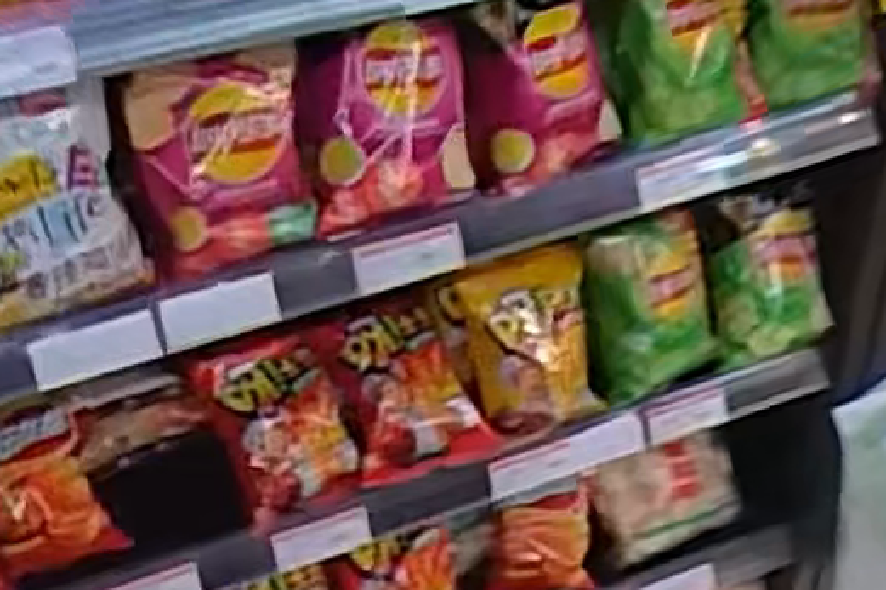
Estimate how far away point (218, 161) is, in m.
1.05
